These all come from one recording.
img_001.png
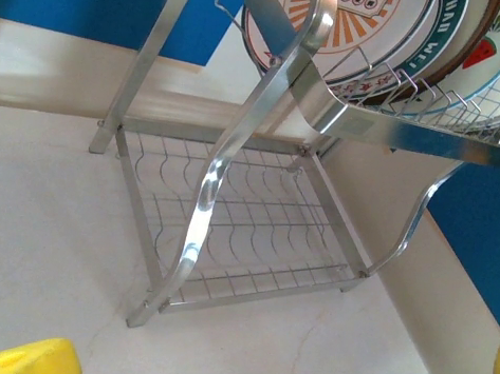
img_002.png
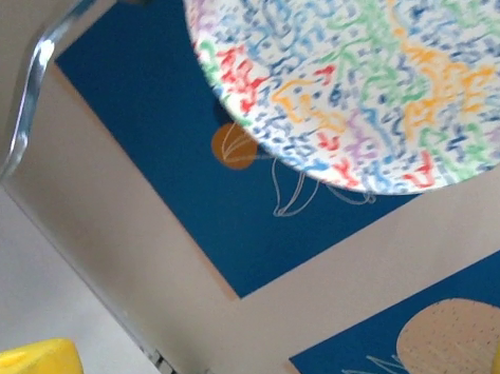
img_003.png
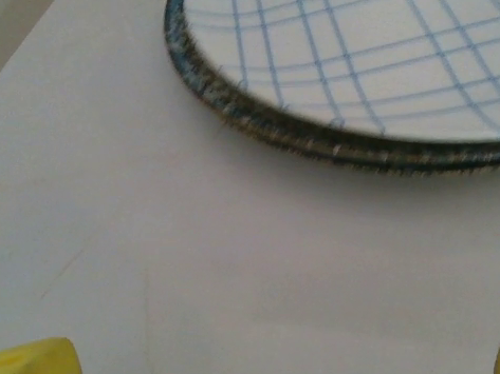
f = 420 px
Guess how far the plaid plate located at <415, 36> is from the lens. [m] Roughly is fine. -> 0.17
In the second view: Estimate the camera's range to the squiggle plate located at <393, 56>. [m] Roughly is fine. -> 0.25
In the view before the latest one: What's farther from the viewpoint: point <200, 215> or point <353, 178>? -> point <200, 215>
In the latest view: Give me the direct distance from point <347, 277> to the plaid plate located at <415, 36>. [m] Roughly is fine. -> 0.11
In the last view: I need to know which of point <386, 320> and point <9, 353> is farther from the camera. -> point <386, 320>
